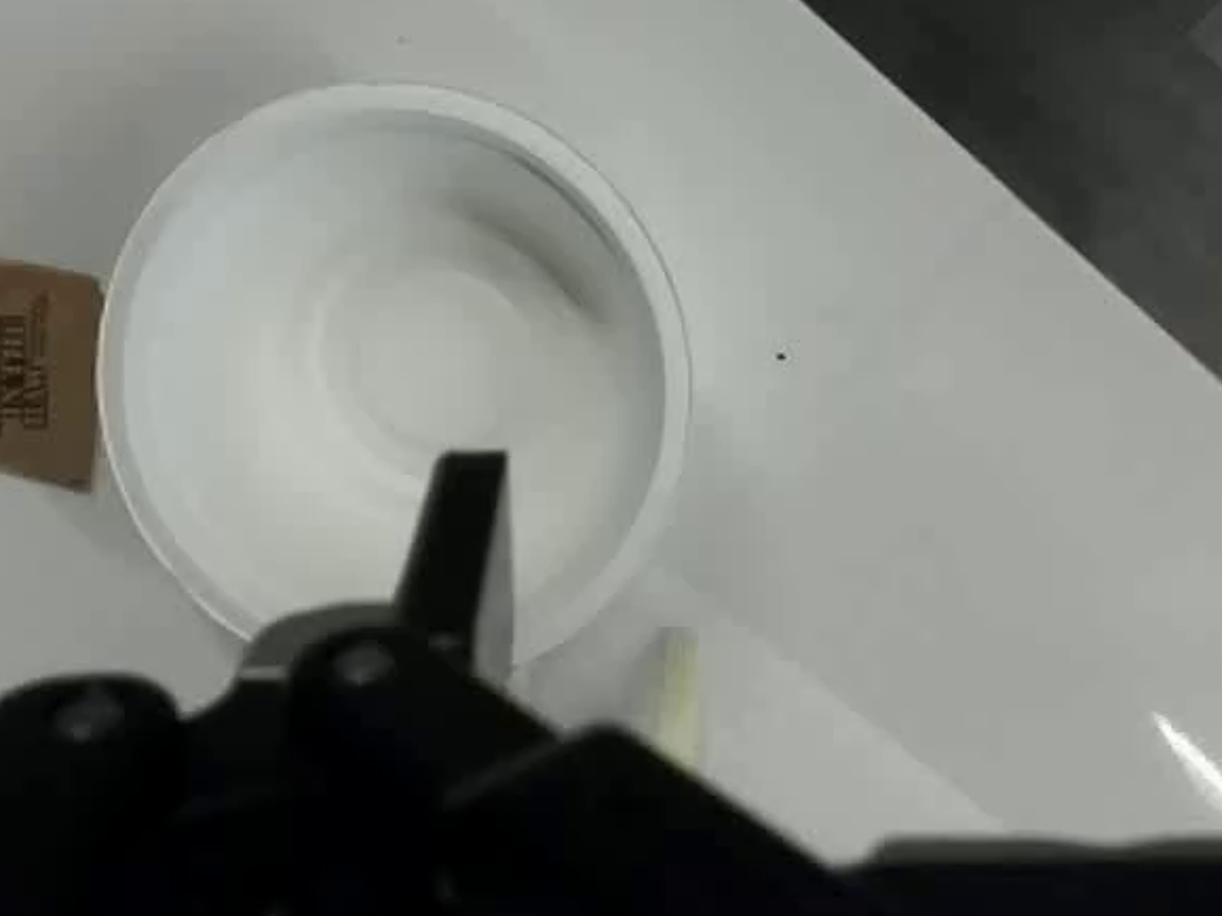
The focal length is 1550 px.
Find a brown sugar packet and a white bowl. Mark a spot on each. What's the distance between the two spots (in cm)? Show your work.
Brown sugar packet: pixel (26, 309), depth ≈ 46.2 cm
White bowl: pixel (391, 298), depth ≈ 44.7 cm
Difference in the image plane ≈ 11.1 cm
Depth difference = 46.2 - 44.7 = 1.5 cm
Distance = √(difference in the image plane² + depth difference²) = √(11.1² + 1.5²) = 11.2 cm
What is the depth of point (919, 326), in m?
0.432
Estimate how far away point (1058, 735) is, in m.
0.437
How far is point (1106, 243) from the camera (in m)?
1.264
